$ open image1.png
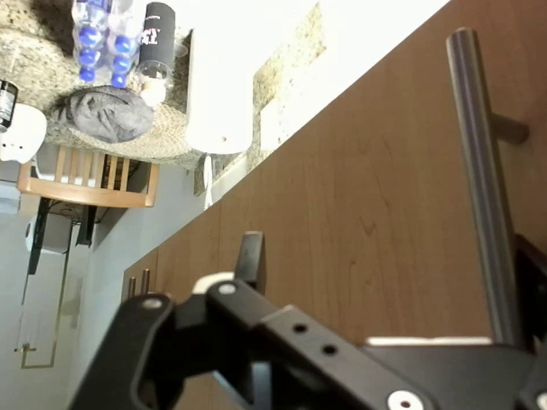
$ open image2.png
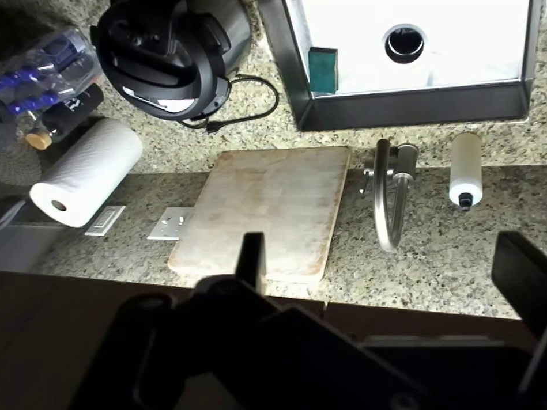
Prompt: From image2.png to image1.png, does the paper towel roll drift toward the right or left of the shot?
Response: right

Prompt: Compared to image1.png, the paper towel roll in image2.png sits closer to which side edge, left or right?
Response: left

